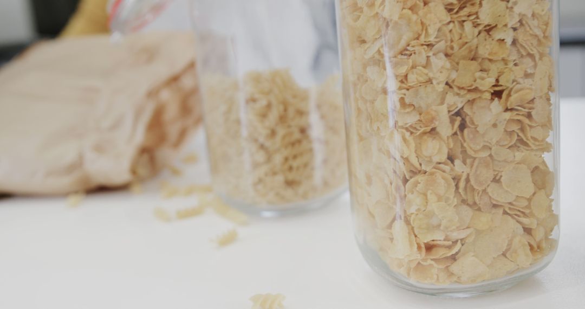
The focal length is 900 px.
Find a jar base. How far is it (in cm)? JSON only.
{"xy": [450, 288], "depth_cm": 44.9}
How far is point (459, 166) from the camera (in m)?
0.434
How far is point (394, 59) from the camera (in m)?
0.438
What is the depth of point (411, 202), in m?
0.445
